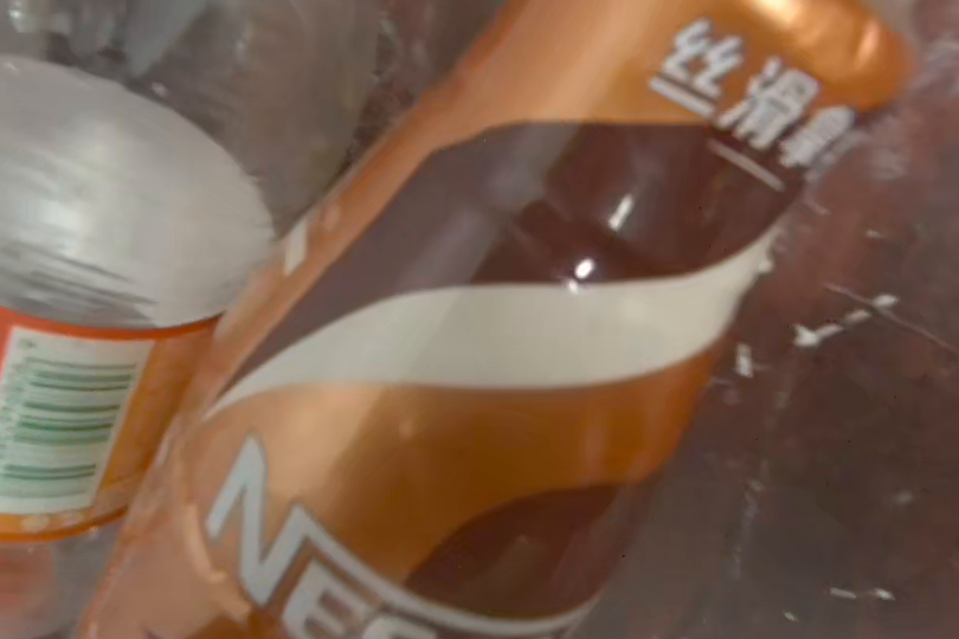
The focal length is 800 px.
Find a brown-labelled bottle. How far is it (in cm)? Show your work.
Location: (390, 507)
Edges: (422, 100), (738, 302)
Apparent span = √((738 - 422)² + (302 - 100)²) = 375 px
Actual span ≈ 3.8 cm
Distance from the camera = focal length × actual span / apparent span = 800 × 3.8 / 375 = 8.1 cm
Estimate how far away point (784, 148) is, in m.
0.071
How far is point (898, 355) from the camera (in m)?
0.106
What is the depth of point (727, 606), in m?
0.126
